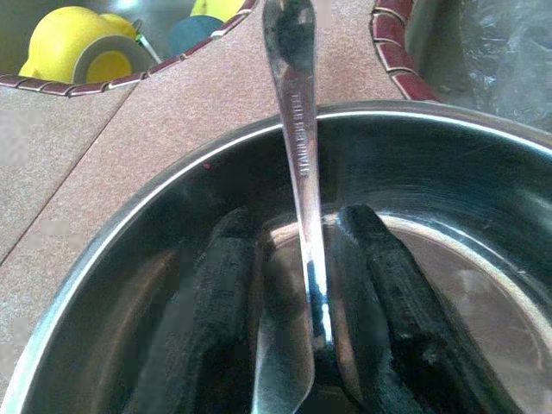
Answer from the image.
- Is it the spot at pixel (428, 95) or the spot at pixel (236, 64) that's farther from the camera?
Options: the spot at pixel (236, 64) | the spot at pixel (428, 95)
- the spot at pixel (236, 64)
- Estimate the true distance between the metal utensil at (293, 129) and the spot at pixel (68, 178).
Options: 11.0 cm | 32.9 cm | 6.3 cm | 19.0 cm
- 11.0 cm
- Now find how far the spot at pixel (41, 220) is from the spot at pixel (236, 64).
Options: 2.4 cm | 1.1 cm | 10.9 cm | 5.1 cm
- 10.9 cm
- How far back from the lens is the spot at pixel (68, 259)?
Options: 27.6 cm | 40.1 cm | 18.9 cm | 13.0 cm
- 13.0 cm
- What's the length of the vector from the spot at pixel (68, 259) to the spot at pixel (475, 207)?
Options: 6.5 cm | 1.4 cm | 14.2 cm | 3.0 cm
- 14.2 cm
